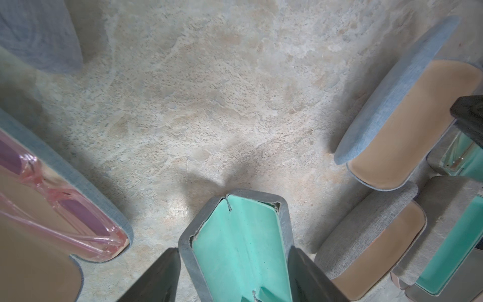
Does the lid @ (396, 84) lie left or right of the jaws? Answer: right
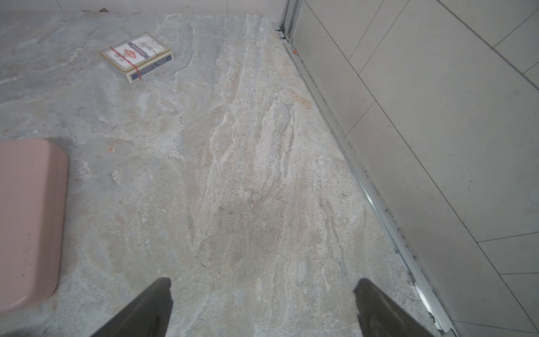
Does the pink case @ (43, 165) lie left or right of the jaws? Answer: left
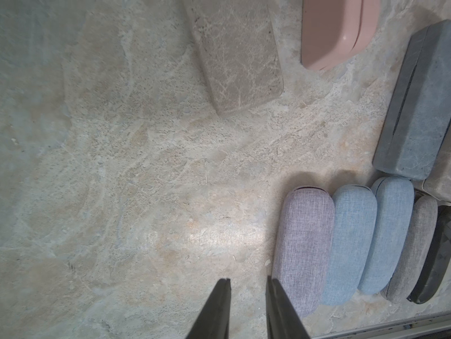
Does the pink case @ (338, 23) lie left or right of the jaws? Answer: right
